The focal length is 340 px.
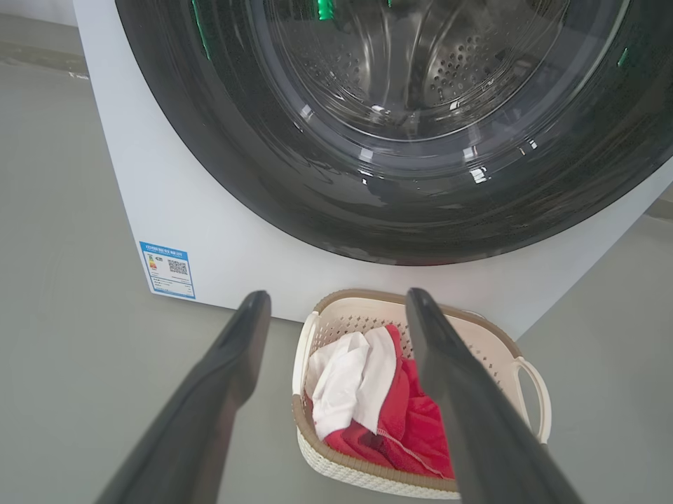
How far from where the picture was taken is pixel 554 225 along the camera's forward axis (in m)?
0.35

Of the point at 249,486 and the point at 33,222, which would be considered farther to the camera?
the point at 33,222

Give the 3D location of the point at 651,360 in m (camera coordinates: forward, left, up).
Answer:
(0.723, -0.710, -0.245)

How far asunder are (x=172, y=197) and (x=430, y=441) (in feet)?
1.37

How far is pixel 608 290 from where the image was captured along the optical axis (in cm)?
86.4

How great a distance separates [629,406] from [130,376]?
2.875 ft

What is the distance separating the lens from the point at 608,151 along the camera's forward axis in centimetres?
32.1

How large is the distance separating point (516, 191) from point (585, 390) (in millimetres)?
511

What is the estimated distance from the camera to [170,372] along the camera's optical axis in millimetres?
455

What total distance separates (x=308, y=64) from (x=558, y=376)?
683mm

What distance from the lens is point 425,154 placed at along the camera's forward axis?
1.235ft

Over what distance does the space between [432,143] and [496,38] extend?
4.30 inches

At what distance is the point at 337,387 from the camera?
0.36 m

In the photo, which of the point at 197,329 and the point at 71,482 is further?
the point at 197,329

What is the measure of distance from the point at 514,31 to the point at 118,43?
35.4 centimetres

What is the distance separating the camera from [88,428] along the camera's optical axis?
1.278ft

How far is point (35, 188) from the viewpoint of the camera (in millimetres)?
607

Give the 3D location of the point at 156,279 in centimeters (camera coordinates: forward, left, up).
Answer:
(49.1, 26.2, -4.0)

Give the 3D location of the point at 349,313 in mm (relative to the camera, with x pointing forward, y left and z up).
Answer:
(457, -18, -84)

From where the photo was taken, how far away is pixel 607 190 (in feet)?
1.07

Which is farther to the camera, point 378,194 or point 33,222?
point 33,222
